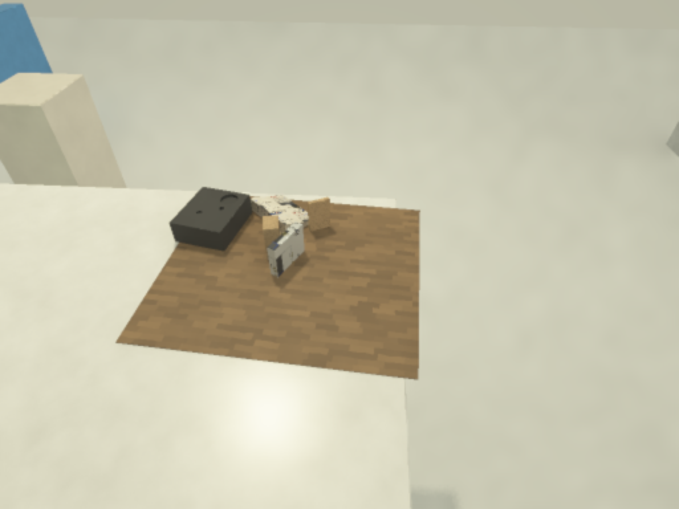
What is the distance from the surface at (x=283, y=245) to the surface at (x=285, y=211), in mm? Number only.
138

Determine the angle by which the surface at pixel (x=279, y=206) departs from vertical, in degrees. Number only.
70

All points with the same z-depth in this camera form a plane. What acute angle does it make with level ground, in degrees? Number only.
48

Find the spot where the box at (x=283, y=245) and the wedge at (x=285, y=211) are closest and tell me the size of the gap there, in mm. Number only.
36

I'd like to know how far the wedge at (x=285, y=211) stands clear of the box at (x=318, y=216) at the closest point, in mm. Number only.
10

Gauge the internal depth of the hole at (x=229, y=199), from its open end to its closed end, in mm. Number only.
6

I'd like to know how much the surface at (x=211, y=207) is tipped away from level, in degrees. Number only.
0

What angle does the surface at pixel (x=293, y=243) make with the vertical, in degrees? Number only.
1

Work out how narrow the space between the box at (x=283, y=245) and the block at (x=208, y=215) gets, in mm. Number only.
97

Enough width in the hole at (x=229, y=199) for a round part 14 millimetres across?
Yes.

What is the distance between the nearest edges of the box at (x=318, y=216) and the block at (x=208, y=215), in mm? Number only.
113

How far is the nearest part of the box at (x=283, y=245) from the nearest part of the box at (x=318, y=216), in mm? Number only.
46

